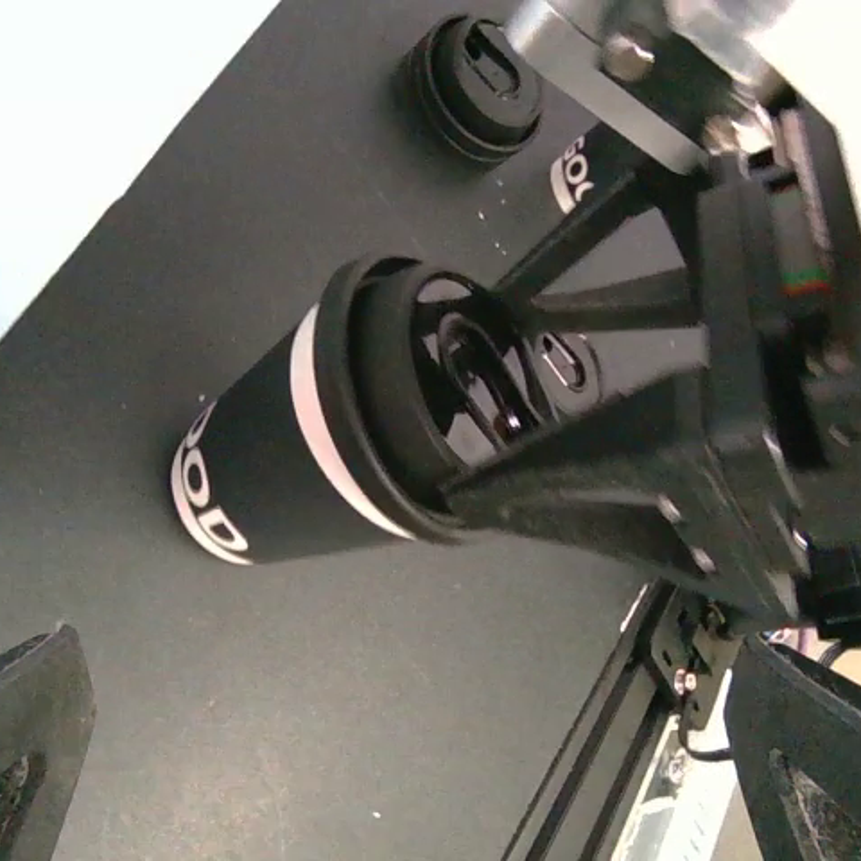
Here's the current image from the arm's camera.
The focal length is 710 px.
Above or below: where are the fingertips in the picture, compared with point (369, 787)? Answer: The fingertips appear above point (369, 787) in the picture.
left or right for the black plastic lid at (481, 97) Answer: I'm going with right.
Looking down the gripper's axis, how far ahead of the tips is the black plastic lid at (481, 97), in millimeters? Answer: 379 mm forward.
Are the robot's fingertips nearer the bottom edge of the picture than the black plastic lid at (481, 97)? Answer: Yes.
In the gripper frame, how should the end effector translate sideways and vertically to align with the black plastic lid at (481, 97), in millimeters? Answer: Go 38 mm right and 73 mm up.
